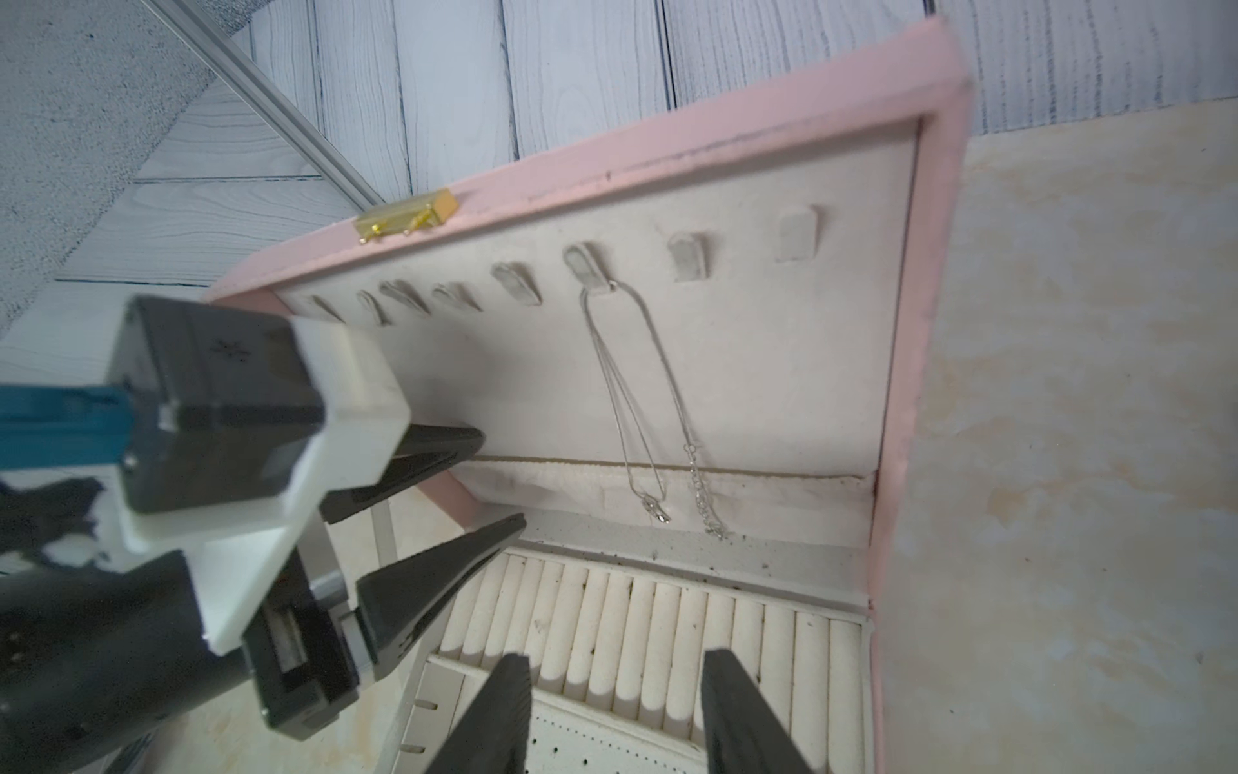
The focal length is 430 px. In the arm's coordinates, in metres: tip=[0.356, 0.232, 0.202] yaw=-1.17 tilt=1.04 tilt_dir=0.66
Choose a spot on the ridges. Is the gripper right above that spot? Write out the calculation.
Ridges: pixel (670, 637)
Going straight down, the gripper lands at: (749, 670)
Error right in the image ≈ -0.026 m
Error up in the image ≈ 0.012 m
Image right, in the arm's axes = (cos(yaw), sin(yaw)) = (cos(-1.17), sin(-1.17)) = (0.390, -0.921)
Image up, in the arm's axes = (-sin(yaw), cos(yaw)) = (0.921, 0.390)
Move = error right × image right + error up × image up = -0.026 × (0.390, -0.921) + 0.012 × (0.921, 0.390) = (0.001, 0.029) m
Target = tip + move = (0.356, 0.232) + (0.001, 0.029) = (0.357, 0.261) m
Distance to move = √(0.001² + 0.029²) = 0.029 m
Lined up (within 0.02 m)? 0.029 ≥ 0.02, so no
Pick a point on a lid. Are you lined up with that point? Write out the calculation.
Lid: pixel (771, 349)
Going straight down, the gripper lands at: (749, 670)
Error right in the image ≈ 0.044 m
Error up in the image ≈ 0.069 m
Image right, in the arm's axes = (cos(yaw), sin(yaw)) = (cos(-1.17), sin(-1.17)) = (0.390, -0.921)
Image up, in the arm's axes = (-sin(yaw), cos(yaw)) = (0.921, 0.390)
Move = error right × image right + error up × image up = 0.044 × (0.390, -0.921) + 0.069 × (0.921, 0.390) = (0.081, -0.014) m
Target = tip + move = (0.356, 0.232) + (0.081, -0.014) = (0.437, 0.218) m
Distance to move = √(0.081² + (-0.014)²) = 0.082 m
Lined up (within 0.02 m)? 0.082 ≥ 0.02, so no
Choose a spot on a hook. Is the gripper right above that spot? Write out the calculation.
Hook: pixel (585, 264)
Going straight down, the gripper lands at: (749, 670)
Error right in the image ≈ 0.003 m
Error up in the image ≈ 0.084 m
Image right, in the arm's axes = (cos(yaw), sin(yaw)) = (cos(-1.17), sin(-1.17)) = (0.390, -0.921)
Image up, in the arm's axes = (-sin(yaw), cos(yaw)) = (0.921, 0.390)
Move = error right × image right + error up × image up = 0.003 × (0.390, -0.921) + 0.084 × (0.921, 0.390) = (0.079, 0.030) m
Target = tip + move = (0.356, 0.232) + (0.079, 0.030) = (0.435, 0.262) m
Distance to move = √(0.079² + 0.030²) = 0.085 m
Lined up (within 0.02 m)? 0.085 ≥ 0.02, so no
